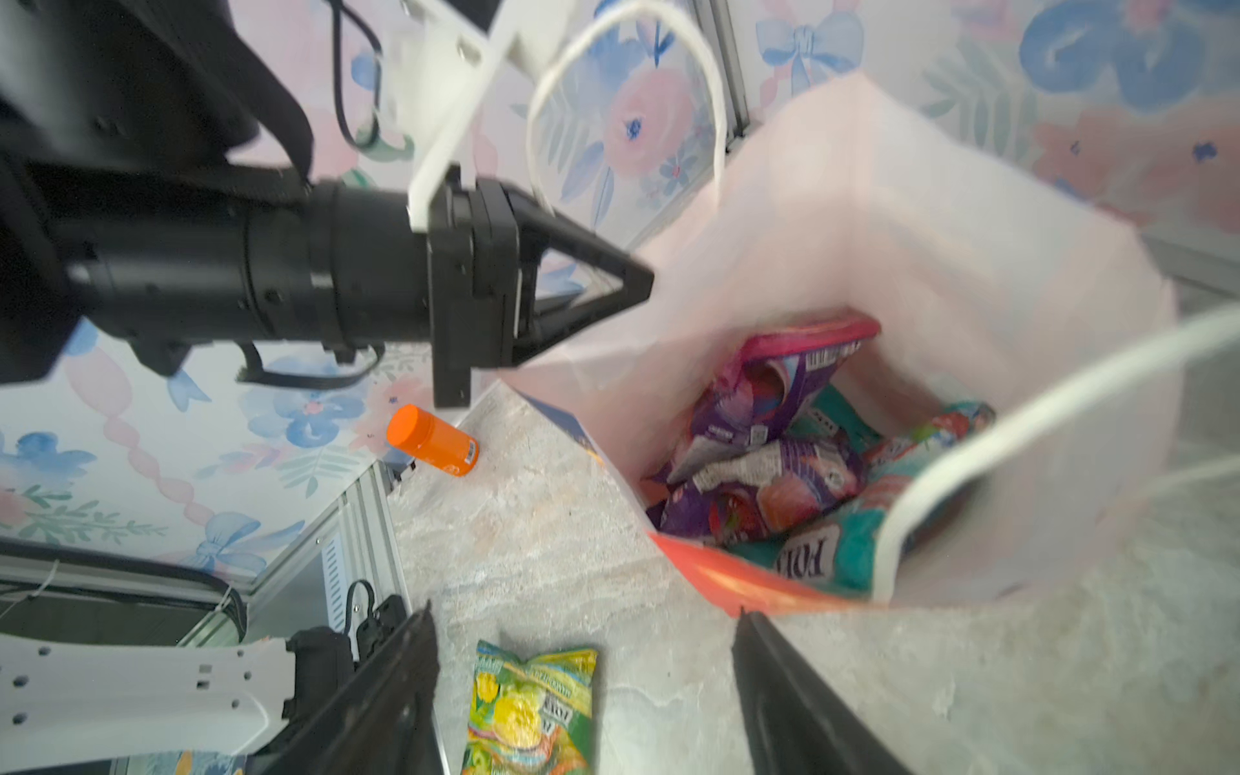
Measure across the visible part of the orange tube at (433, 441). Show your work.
Physical size ≈ 11.4 cm
Opposite edges: (391, 420), (475, 463)
Size in the image = √((475 − 391)² + (463 − 420)²) = 94 px
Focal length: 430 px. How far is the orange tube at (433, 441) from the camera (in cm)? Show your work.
Distance = focal length × physical size / size in the image = 430 × 11.4 / 94 = 52.1 cm
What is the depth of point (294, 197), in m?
0.149
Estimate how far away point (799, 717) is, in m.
0.069
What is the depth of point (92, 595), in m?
0.543
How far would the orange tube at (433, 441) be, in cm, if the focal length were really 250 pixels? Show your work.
Distance = focal length × physical size / size in the image = 250 × 11.4 / 94 = 30.3 cm
